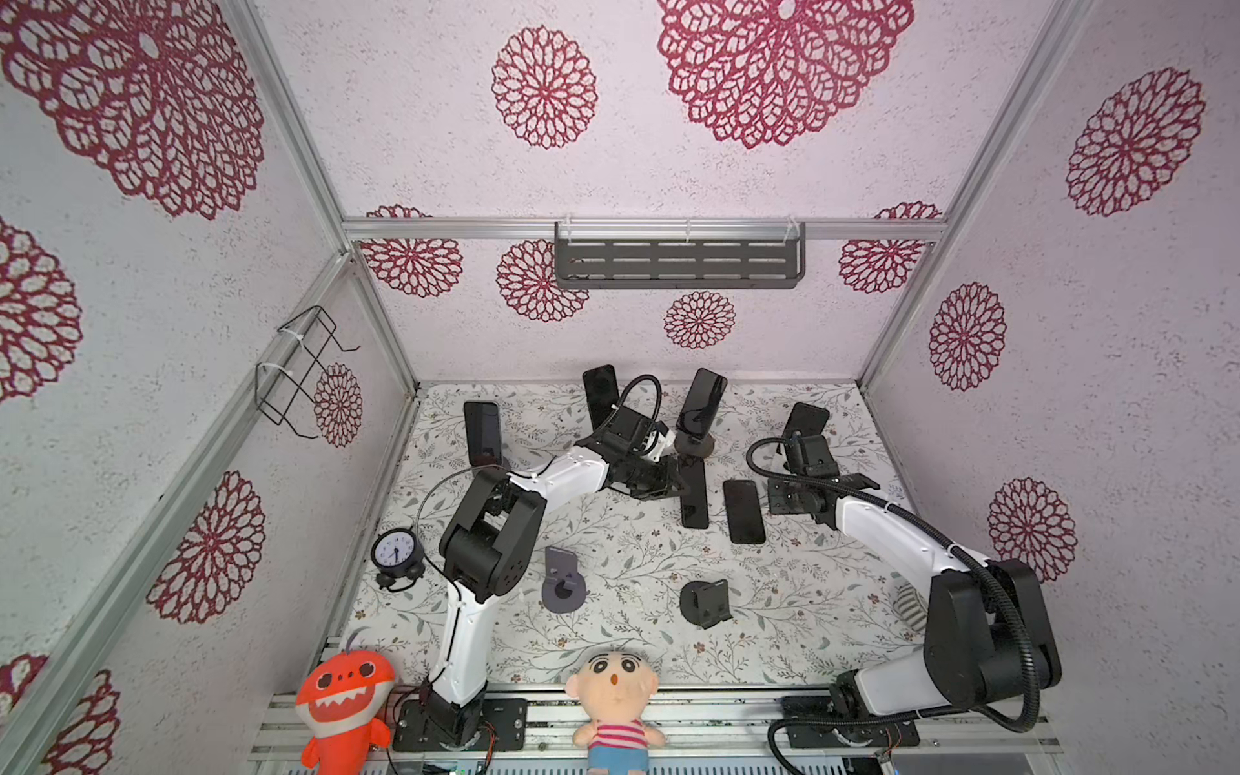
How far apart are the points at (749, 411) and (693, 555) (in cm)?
42.1
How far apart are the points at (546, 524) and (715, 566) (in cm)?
34.8
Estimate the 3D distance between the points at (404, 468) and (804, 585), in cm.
87.6
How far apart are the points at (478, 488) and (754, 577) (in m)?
0.585
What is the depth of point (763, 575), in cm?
91.9
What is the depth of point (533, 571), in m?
0.921
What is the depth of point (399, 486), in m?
1.046
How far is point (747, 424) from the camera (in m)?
1.161
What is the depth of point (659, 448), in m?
0.893
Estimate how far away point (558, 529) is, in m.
0.980
